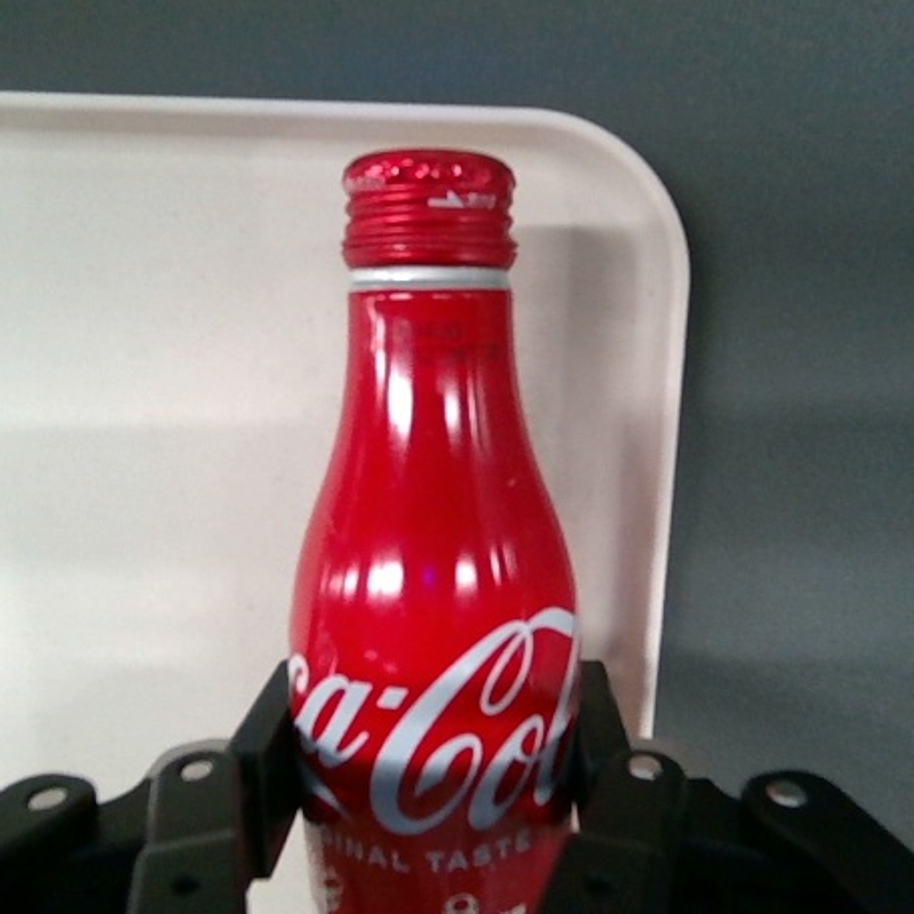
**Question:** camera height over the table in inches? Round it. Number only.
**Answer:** 7

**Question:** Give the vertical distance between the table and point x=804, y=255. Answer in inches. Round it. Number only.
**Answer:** 0

